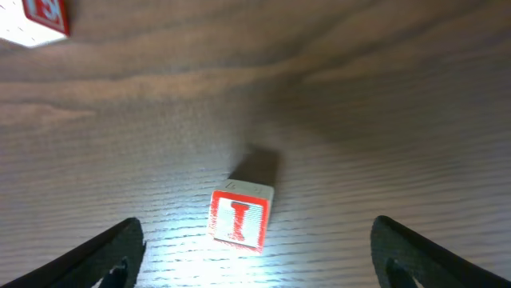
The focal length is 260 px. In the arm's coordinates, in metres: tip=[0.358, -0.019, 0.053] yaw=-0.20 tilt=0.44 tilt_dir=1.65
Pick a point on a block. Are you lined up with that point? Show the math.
Block: pixel (242, 198)
Spot straight below the gripper: (262, 212)
Gap right in the image ~ -0.009 m
Gap up in the image ~ 0.006 m
Image right, in the arm's axes = (cos(yaw), sin(yaw)) = (cos(-0.20), sin(-0.20)) = (0.980, -0.199)
Image up, in the arm's axes = (-sin(yaw), cos(yaw)) = (0.199, 0.980)
Move = gap right * image right + gap up * image up = -0.009 * (0.980, -0.199) + 0.006 * (0.199, 0.980) = (-0.008, 0.008) m
Target = tip + move = (0.358, -0.019) + (-0.008, 0.008) = (0.350, -0.011) m
Length of the move = sqrt((-0.008)**2 + 0.008**2) = 0.011 m
Lined up (within 0.02 m)? 0.011 < 0.02, so yes
